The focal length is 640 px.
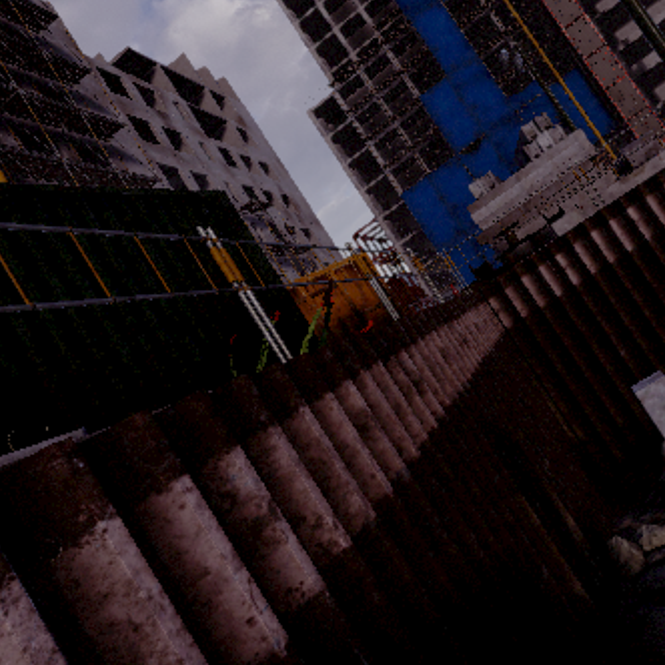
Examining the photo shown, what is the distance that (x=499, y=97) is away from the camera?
7006 centimetres

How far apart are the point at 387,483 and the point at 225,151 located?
56.9 meters

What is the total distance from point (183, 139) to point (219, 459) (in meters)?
51.4

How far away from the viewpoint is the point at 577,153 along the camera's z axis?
17981mm

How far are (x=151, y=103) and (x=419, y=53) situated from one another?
34.7m

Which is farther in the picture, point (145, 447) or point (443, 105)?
point (443, 105)

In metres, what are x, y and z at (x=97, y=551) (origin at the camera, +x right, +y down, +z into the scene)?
(-0.86, 0.81, 2.48)

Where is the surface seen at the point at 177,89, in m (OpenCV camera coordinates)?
(-14.26, -22.80, 61.23)

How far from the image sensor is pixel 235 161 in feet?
192

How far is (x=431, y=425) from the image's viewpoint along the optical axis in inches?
261

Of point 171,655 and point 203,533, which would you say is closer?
point 171,655

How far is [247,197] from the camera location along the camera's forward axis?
181ft

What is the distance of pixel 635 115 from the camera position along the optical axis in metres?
66.9

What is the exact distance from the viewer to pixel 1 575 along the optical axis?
2.11 meters

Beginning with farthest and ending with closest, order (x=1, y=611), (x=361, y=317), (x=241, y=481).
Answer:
1. (x=361, y=317)
2. (x=241, y=481)
3. (x=1, y=611)

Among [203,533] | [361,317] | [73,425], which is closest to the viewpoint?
[203,533]

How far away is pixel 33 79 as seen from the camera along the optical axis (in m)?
37.3

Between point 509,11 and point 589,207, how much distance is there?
229 feet

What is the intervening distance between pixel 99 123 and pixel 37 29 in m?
8.20

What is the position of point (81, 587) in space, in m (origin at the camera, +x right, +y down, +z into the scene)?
(-0.89, 0.92, 2.43)

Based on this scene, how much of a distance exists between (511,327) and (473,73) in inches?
2480

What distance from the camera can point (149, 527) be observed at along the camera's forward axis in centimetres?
288

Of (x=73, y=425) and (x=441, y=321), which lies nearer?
(x=73, y=425)
